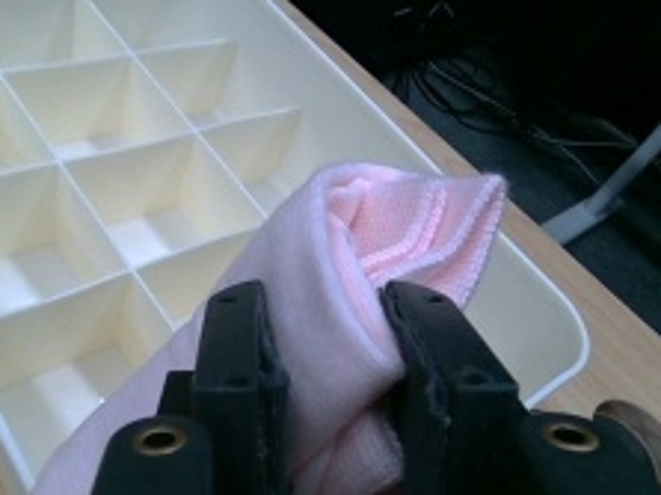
Next, the distance between the point at column 87, row 232 and the folded pink cloth at column 354, row 297.
(a) 7.0in (b) 4.0in
a
Is the folded pink cloth at column 354, row 297 more than 6in from where the picture was taken?
(a) No (b) Yes
a
Quick one: depth of the point at column 185, row 226?
(a) 23.5in (b) 11.9in
b
Let me know the depth of the point at column 87, row 232.
(a) 5.2in (b) 9.5in (c) 2.8in (d) 17.4in
b
Do you think the point at column 72, row 182 or the point at column 543, row 253 is closer to the camera?
(a) the point at column 543, row 253 (b) the point at column 72, row 182
b
Report the depth value at the point at column 19, row 1.
(a) 7.1in (b) 12.0in (c) 4.2in (d) 20.2in
b
Is the point at column 626, row 1 farther from the camera than the point at column 490, row 291?
(a) Yes (b) No
a
What is the direct line distance between the point at column 490, row 291 and the point at column 72, row 182?
(a) 6.7in (b) 2.9in (c) 4.4in (d) 1.9in
a
